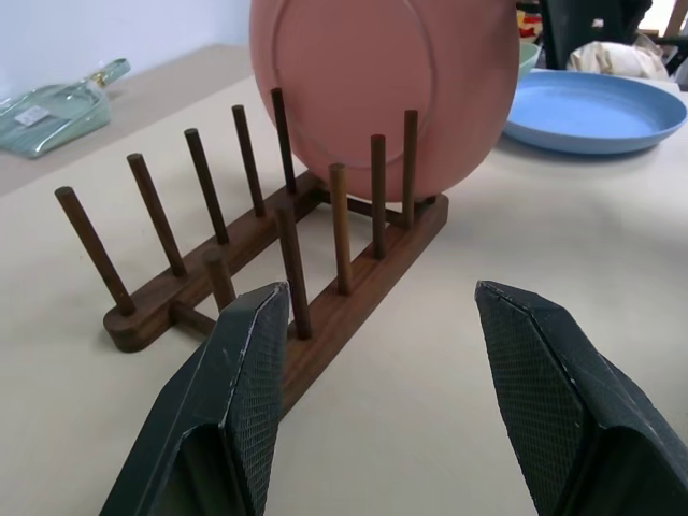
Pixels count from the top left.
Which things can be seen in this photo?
In view are a wooden peg rack, a pink plate, a blue plate, a translucent greenish object, a crumpled whitish item in the background and a black gripper.
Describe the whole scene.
A dark wooden rack with upright pegs sits on a pale tabletop, with a pink plate standing at its far end. A blue plate lies flat farther back on the right, and a translucent greenish object lies on the left. Black gripper fingers reach in from the bottom.
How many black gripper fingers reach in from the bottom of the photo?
Two black gripper fingers reach in from the bottom.
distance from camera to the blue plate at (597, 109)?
18.4 inches.
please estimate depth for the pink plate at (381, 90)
9.9 inches.
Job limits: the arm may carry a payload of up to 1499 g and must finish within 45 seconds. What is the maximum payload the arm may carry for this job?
1499 g
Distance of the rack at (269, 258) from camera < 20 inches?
Yes.
